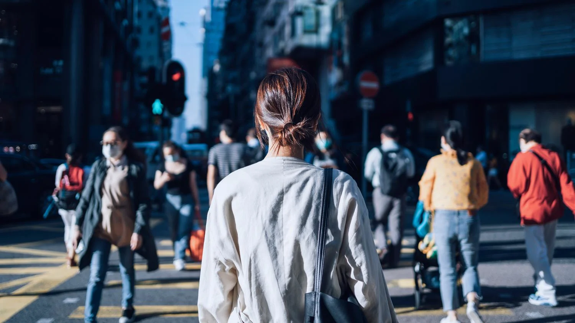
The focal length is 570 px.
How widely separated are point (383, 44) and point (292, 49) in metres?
12.6

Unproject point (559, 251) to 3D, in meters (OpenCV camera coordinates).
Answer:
(4.24, 1.41, 8.91)

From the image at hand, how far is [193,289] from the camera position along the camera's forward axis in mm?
6641

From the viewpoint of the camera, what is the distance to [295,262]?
188 centimetres

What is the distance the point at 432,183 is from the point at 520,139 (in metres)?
1.52

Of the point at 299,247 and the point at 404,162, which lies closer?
the point at 299,247

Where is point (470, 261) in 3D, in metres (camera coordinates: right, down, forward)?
(1.59, 0.87, 4.97)

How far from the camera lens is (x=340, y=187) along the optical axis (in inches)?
73.5

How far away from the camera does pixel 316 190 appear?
73.6 inches

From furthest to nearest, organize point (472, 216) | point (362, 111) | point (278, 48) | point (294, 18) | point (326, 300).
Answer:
point (278, 48) > point (294, 18) > point (362, 111) > point (472, 216) > point (326, 300)

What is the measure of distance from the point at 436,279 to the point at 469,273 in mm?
928

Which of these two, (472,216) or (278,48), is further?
(278,48)

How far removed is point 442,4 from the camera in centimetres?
2192

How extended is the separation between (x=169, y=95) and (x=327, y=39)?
96.4ft

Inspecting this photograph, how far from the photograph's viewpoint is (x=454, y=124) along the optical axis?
5242 mm

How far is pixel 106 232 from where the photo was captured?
4973 mm

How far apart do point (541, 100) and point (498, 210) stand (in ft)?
26.0

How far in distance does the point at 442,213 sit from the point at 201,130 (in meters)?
46.8

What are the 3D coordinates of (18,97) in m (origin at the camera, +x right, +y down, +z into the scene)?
(-14.36, -3.41, 30.48)

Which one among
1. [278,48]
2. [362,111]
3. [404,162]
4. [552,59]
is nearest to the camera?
[404,162]

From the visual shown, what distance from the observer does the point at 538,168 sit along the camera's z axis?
19.0 feet

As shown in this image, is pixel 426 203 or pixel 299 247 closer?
pixel 299 247

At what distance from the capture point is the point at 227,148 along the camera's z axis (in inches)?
308
